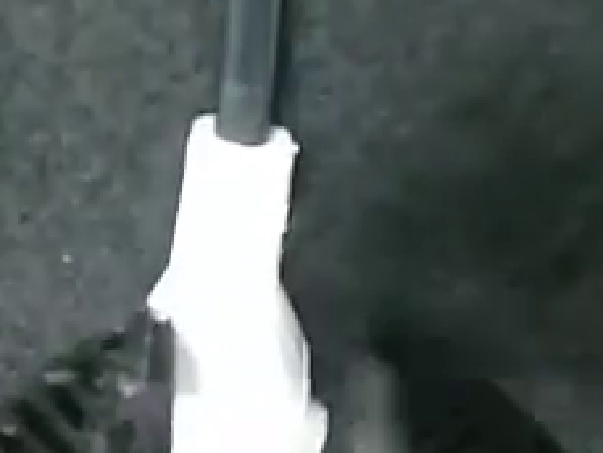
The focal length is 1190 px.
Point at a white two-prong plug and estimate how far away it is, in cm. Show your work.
Position in the image: (248, 427)
Opposite edges: (173, 344), (299, 330)
Size in pixels = √((299 - 173)² + (344 - 330)²) = 127 px
Real size ≈ 1.3 cm
Distance from the camera = focal length × real size / size in pixels = 1190 × 1.3 / 127 = 12.2 cm
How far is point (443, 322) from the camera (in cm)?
12.5
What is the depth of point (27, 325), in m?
0.130
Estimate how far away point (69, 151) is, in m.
0.115
